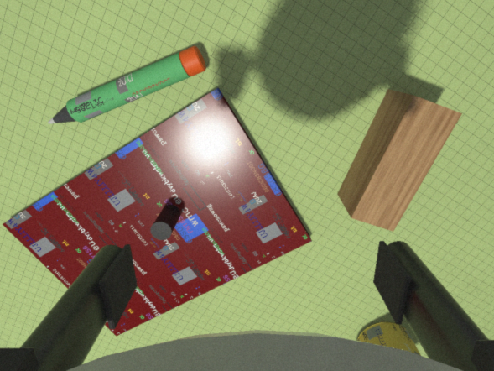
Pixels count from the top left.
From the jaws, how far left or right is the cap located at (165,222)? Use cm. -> I'd say 6.4cm to the left.
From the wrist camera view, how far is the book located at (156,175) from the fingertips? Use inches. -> 6.2in from the fingertips.
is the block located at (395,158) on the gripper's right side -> yes
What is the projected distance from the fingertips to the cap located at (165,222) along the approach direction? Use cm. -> The cap located at (165,222): 11.0cm.
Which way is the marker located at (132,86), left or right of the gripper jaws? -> Left.
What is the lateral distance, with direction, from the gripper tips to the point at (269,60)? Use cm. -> Around 1.1cm to the right.
